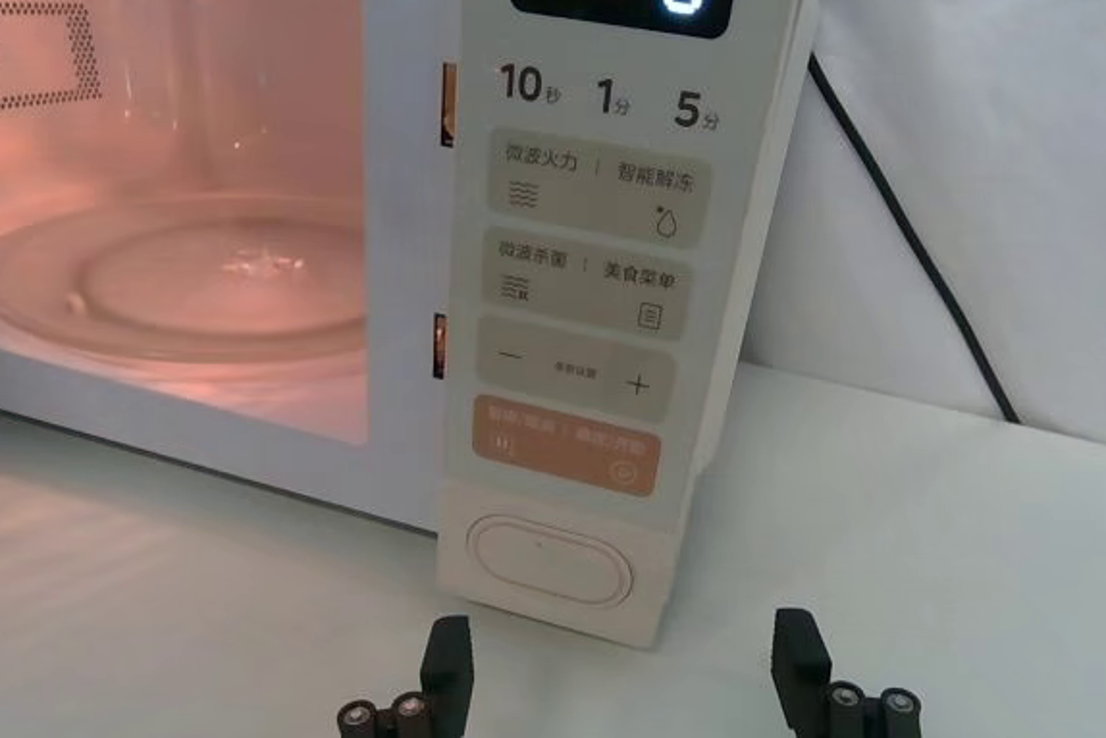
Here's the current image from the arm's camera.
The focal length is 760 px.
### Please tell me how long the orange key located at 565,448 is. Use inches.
2.3

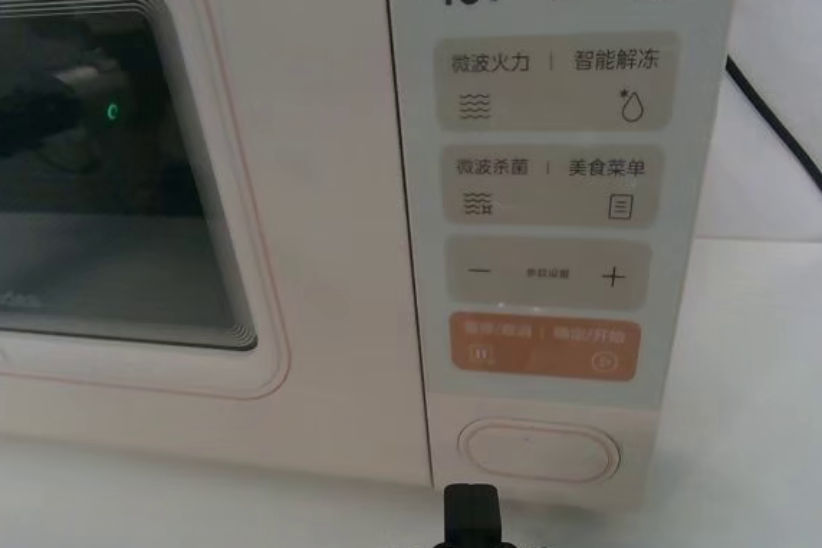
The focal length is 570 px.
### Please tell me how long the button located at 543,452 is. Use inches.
2.3

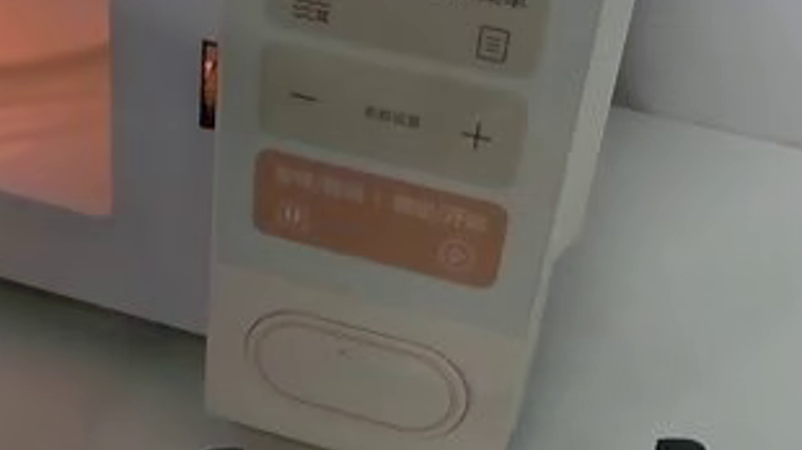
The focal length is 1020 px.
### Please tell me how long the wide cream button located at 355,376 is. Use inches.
2.2

